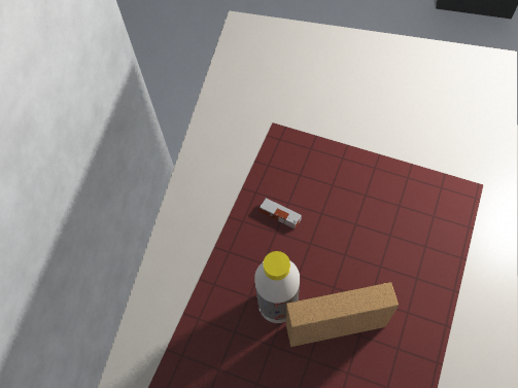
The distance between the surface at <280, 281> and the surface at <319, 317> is 6.3 cm.
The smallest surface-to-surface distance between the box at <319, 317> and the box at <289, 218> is 13.7 cm.
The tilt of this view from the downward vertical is 31°.
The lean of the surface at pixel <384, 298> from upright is 90°.
